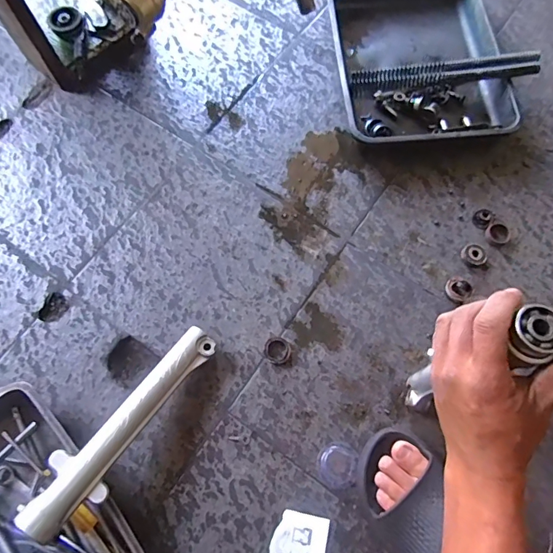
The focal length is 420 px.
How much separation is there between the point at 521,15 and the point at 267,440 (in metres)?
0.877

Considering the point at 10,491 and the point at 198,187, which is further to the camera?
the point at 198,187

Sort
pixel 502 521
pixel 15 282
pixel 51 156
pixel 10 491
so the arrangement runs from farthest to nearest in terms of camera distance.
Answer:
pixel 51 156 → pixel 15 282 → pixel 10 491 → pixel 502 521

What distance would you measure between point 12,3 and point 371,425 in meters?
0.763

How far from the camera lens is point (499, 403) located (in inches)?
11.86

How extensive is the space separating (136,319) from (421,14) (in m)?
0.737

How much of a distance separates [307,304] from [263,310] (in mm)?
63

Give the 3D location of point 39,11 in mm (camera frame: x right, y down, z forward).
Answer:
(-454, -506, 806)

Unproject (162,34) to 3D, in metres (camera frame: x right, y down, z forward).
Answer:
(-0.211, -0.447, 0.777)

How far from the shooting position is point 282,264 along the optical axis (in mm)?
627

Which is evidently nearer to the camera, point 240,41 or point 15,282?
point 15,282

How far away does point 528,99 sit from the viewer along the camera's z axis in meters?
0.720

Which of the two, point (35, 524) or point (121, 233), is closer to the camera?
point (35, 524)

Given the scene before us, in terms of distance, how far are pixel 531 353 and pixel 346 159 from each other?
45.7cm

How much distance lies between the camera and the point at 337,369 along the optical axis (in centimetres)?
57.6

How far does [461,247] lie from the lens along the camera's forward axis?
632 millimetres

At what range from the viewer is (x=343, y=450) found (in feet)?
1.775

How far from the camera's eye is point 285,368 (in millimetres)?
575

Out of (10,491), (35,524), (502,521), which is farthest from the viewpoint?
(10,491)

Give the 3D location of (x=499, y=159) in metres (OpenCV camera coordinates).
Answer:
(0.362, -0.190, 0.686)

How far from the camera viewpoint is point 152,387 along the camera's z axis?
517mm

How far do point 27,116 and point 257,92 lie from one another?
1.288 ft

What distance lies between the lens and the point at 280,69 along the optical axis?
750 millimetres
